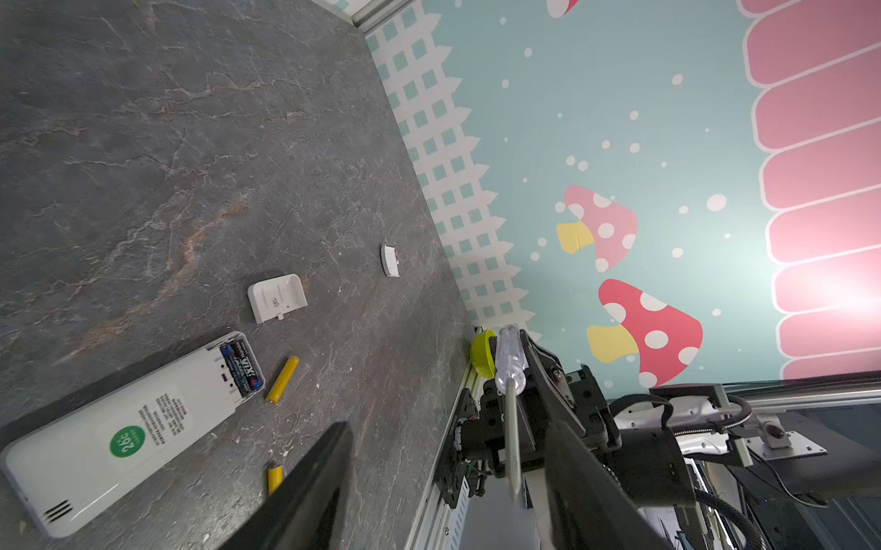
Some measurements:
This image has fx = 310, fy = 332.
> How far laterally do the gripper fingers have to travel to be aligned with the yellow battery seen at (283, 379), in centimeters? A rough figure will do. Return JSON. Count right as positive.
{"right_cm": -15}
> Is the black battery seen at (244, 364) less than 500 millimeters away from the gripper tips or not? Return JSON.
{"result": true}
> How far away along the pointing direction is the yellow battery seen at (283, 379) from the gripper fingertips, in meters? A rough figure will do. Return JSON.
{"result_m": 0.16}
